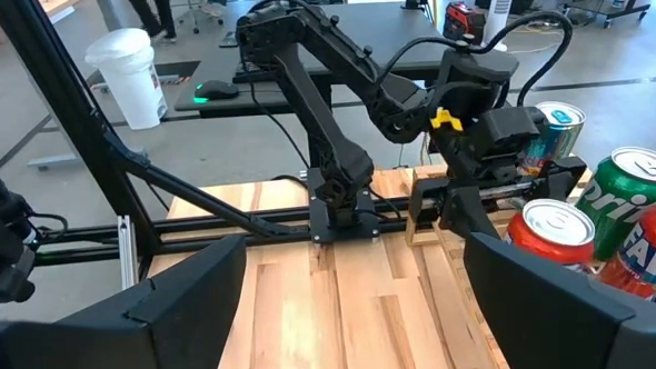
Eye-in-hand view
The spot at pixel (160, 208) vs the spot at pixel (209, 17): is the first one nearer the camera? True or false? True
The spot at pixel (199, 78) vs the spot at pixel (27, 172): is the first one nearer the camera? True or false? True
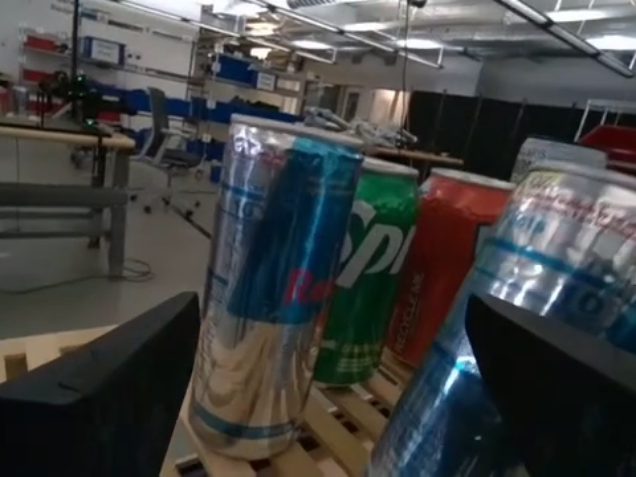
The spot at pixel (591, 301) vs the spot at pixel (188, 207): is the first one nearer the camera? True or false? True
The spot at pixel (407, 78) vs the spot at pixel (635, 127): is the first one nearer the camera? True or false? False
